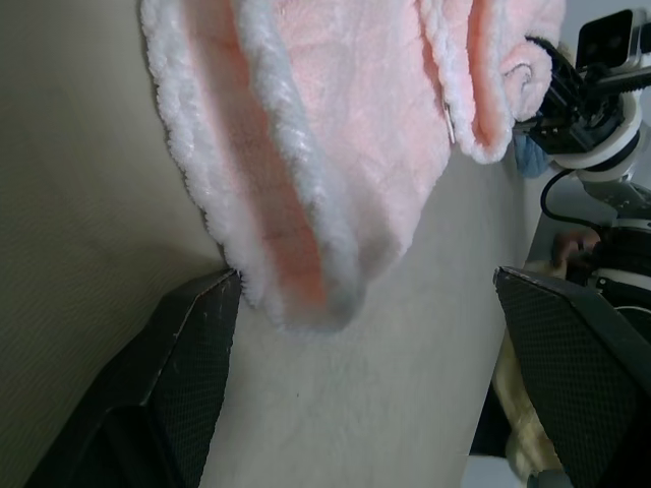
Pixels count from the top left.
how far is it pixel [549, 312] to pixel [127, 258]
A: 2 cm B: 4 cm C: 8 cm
C
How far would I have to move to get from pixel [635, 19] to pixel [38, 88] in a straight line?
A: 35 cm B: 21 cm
A
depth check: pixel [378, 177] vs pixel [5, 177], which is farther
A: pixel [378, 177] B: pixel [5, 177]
A
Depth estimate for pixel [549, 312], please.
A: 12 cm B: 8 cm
B
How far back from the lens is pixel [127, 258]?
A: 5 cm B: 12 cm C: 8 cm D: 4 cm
C
